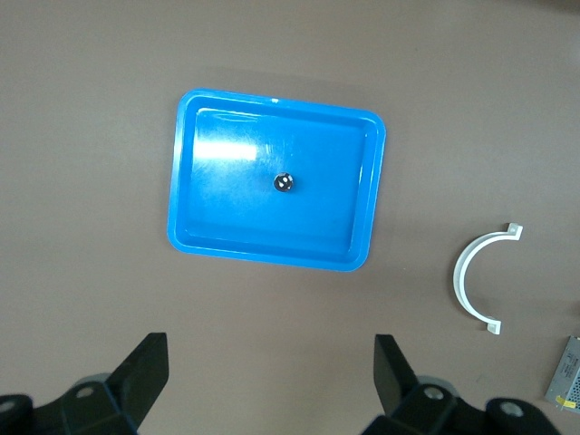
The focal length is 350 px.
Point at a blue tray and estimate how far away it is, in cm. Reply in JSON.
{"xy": [275, 177], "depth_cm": 54.8}
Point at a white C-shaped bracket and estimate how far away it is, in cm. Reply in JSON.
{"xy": [514, 230], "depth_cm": 60.2}
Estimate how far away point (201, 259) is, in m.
0.606
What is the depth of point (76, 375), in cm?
62.1
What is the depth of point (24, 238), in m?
0.590
